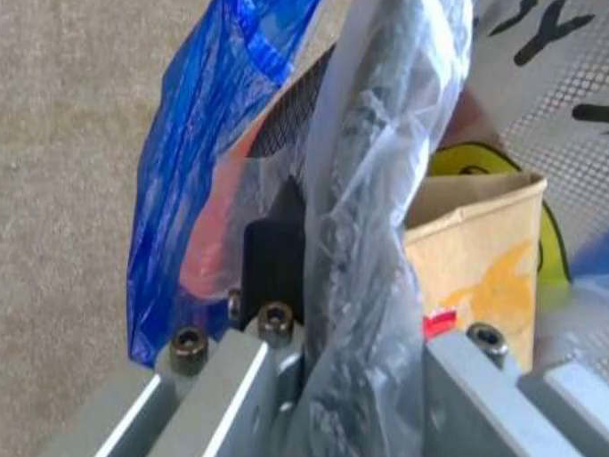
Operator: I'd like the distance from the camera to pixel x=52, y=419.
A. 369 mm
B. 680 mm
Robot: A
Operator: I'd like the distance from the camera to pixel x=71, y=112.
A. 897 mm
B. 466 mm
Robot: B
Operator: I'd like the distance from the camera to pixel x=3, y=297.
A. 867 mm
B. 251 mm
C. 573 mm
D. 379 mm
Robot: D
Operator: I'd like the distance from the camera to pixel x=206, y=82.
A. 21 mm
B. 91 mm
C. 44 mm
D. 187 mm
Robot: D
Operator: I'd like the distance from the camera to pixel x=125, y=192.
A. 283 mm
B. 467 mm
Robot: B
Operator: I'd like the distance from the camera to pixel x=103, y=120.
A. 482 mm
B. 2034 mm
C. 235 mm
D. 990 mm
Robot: A
